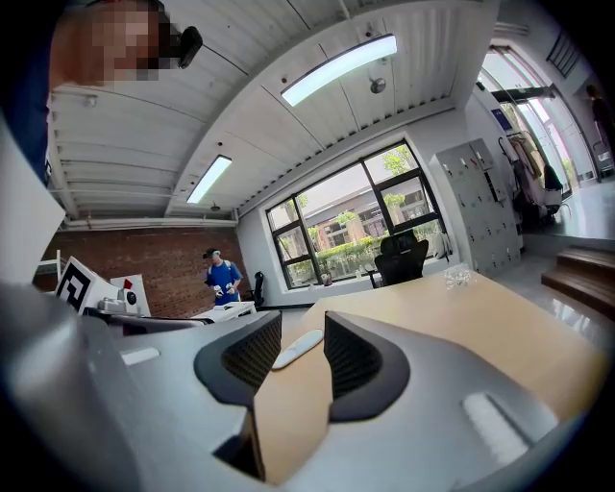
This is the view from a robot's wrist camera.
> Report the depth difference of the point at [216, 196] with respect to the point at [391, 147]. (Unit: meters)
0.53 metres.
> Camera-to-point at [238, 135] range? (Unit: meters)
1.53 metres.
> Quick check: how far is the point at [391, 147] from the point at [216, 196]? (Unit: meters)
3.60 metres.
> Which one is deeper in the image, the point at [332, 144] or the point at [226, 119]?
The point at [332, 144].
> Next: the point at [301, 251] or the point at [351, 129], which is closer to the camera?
The point at [351, 129].
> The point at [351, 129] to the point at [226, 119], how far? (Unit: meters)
1.90 metres.
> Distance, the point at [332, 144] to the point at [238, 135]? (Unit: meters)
1.60 metres.
